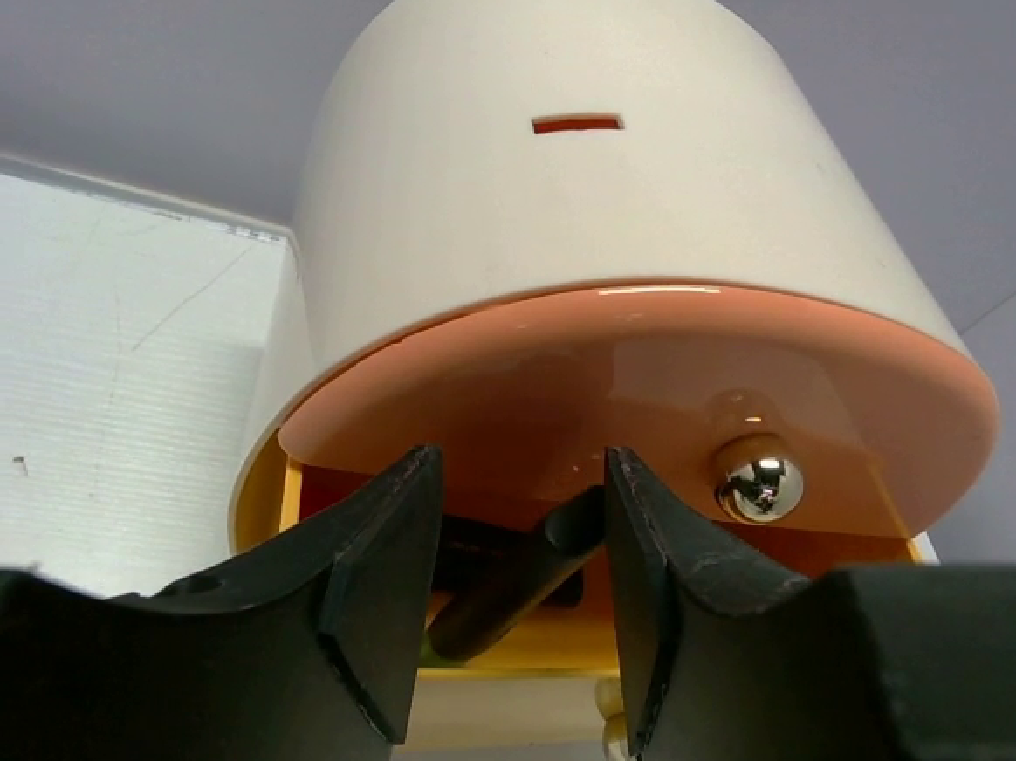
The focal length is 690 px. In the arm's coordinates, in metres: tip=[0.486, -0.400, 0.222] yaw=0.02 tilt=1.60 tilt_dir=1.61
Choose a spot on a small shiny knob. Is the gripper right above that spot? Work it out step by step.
Small shiny knob: pixel (762, 489)
Going straight down, the gripper lands at: (442, 553)
Offset right in the image ≈ 0.059 m
Offset up in the image ≈ 0.005 m
Image right, in the arm's axes = (cos(yaw), sin(yaw)) = (cos(0.02), sin(0.02)) = (1.000, 0.020)
Image up, in the arm's axes = (-sin(yaw), cos(yaw)) = (-0.020, 1.000)
Move = offset right * image right + offset up * image up = 0.059 * (1.000, 0.020) + 0.005 * (-0.020, 1.000) = (0.059, 0.006) m
Goal = tip + move = (0.486, -0.400) + (0.059, 0.006) = (0.545, -0.394) m
Distance to move = sqrt(0.059^2 + 0.006^2) = 0.059 m
Lined up (within 0.02 m)? 0.059 >= 0.02, so no
